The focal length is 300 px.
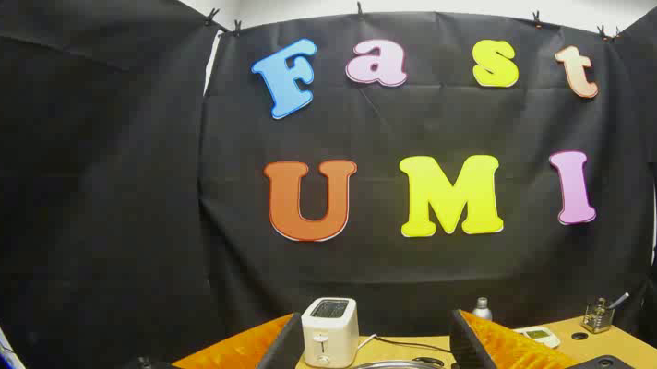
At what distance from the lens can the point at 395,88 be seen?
943mm

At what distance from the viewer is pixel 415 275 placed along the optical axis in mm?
854

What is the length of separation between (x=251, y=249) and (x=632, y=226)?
4.421 feet

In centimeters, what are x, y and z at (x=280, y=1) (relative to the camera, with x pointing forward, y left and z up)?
(142.5, 34.4, 121.7)

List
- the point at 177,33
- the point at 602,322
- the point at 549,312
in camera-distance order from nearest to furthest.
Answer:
the point at 602,322 → the point at 549,312 → the point at 177,33

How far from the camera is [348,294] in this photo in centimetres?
88.2

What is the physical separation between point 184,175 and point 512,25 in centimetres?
143.3

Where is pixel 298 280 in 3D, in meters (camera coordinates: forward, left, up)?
(0.912, 0.107, -0.352)

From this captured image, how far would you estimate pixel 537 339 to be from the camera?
20.24 inches

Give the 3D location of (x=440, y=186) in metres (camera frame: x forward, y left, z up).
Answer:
(0.883, -0.352, -0.007)

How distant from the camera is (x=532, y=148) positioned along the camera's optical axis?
834mm

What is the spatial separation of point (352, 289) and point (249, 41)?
113.4 centimetres

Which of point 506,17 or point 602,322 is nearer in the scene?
point 602,322

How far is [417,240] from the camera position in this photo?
0.871 m

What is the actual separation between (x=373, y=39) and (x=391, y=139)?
46.6cm

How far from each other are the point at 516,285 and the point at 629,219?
0.521 m

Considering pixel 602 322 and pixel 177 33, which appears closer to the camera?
pixel 602 322

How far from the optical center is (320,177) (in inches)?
37.41

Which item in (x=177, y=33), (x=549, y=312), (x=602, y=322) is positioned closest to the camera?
(x=602, y=322)

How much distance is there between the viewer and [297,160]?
0.971 m

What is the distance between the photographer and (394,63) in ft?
3.141

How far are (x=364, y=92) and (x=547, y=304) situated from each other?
41.85 inches
